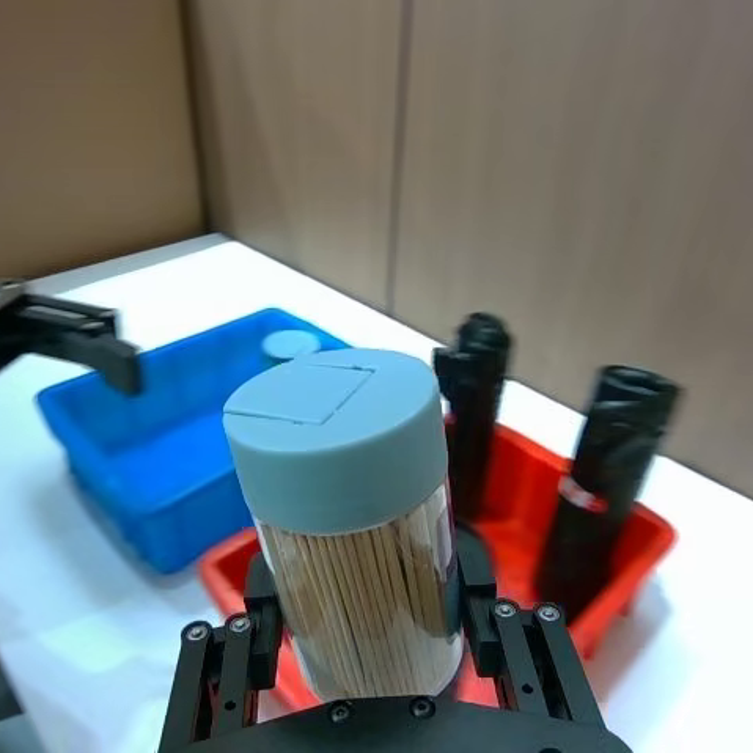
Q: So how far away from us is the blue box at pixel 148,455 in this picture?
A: 0.522 m
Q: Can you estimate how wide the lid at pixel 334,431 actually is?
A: 0.042 m
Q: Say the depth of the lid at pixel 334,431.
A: 0.116 m
